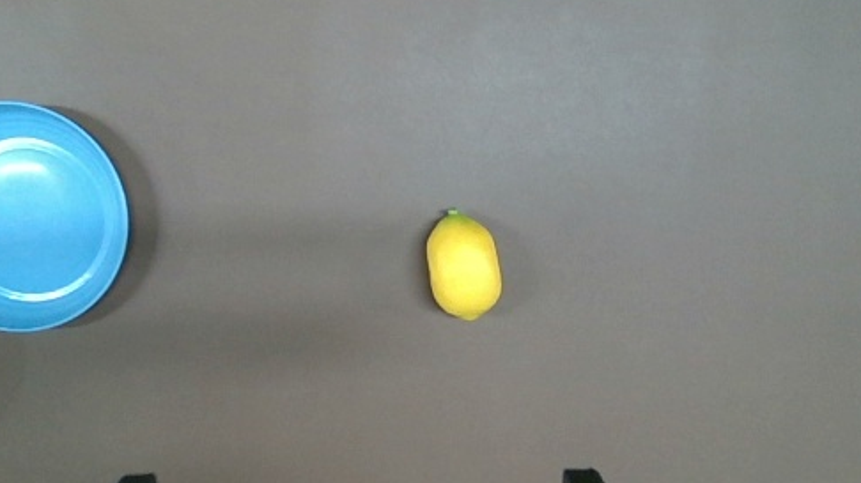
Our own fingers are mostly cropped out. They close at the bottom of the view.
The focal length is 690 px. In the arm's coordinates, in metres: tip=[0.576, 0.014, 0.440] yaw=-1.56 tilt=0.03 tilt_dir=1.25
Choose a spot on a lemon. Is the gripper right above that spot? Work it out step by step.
Lemon: at (465, 271)
Going straight down, the gripper lands at: (405, 245)
Offset right in the image ~ 0.049 m
Offset up in the image ~ -0.015 m
Image right, in the arm's axes = (cos(yaw), sin(yaw)) = (cos(-1.56), sin(-1.56)) = (0.011, -1.000)
Image up, in the arm's axes = (-sin(yaw), cos(yaw)) = (1.000, 0.011)
Move = offset right * image right + offset up * image up = 0.049 * (0.011, -1.000) + (-0.015) * (1.000, 0.011) = (-0.014, -0.049) m
New position = tip + move = (0.576, 0.014) + (-0.014, -0.049) = (0.562, -0.035) m
Length of the move = sqrt((-0.014)**2 + (-0.049)**2) = 0.051 m
Lined up (within 0.02 m)? 0.051 >= 0.02, so no
